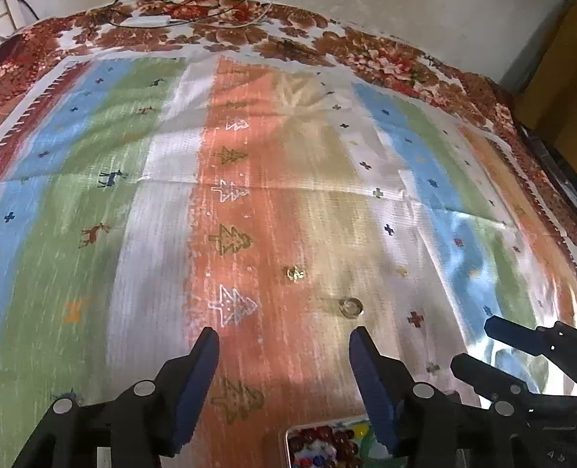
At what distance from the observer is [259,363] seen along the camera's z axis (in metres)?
0.22

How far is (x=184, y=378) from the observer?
7.9 centimetres

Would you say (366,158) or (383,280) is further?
(366,158)

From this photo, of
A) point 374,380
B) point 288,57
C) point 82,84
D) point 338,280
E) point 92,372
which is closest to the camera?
point 374,380

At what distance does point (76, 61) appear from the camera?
456 millimetres

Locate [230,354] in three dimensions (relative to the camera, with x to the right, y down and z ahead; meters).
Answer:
(-0.046, 0.096, 0.218)

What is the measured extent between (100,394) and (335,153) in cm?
40.5

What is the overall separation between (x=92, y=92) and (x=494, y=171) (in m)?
0.92

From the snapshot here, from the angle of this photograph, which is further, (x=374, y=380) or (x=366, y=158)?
(x=366, y=158)

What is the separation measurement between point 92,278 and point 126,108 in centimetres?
29.9

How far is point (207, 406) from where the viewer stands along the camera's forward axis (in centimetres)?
18.4

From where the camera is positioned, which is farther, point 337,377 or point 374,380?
point 337,377

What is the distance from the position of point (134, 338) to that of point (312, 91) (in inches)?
20.72

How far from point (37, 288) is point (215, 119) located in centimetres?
32.5

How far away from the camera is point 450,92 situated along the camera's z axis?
0.83 metres

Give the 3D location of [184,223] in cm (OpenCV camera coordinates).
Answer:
(-10.4, -1.2, 28.2)

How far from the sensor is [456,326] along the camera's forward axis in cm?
28.4

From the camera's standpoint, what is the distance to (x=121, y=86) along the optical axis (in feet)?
1.36

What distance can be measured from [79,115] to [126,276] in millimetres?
319

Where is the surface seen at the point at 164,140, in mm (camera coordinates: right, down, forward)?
(-161, -127, 348)

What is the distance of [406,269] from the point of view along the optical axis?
1.057 ft

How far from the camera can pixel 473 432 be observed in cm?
5.5

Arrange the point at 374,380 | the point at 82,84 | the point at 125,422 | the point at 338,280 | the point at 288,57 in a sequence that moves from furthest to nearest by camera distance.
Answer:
1. the point at 288,57
2. the point at 82,84
3. the point at 338,280
4. the point at 374,380
5. the point at 125,422
